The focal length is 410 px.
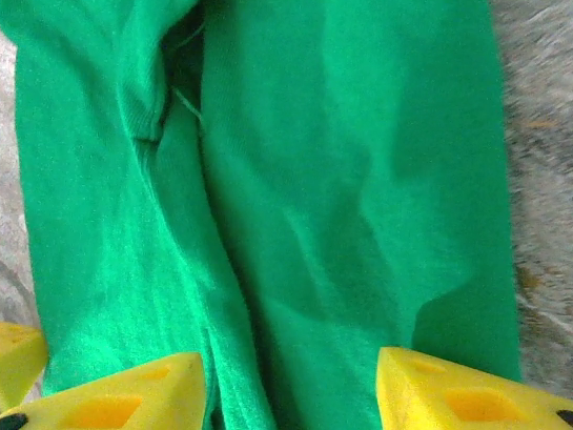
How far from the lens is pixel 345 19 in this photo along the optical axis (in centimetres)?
9.9

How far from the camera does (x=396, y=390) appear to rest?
0.259ft

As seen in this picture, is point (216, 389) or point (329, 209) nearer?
point (329, 209)

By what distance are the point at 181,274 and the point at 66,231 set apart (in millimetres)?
79

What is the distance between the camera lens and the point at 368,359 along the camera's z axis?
10.8cm

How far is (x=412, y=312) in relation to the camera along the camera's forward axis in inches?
3.90

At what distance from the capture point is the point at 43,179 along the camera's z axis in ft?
0.639

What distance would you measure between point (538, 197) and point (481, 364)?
0.128ft

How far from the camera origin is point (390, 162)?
0.315 ft

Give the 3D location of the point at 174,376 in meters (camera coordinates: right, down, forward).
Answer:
(-0.021, 0.031, 0.077)

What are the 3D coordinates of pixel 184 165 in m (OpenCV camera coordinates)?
(-0.032, -0.016, 0.130)

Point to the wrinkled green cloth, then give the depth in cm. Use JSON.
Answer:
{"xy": [347, 171], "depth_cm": 10.5}

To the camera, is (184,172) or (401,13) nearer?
(401,13)

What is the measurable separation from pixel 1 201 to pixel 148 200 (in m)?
0.144

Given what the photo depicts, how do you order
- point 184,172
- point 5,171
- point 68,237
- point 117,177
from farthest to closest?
point 5,171 > point 68,237 > point 117,177 > point 184,172

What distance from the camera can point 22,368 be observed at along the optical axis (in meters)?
0.203

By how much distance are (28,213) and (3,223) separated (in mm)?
45

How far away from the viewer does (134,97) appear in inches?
5.13
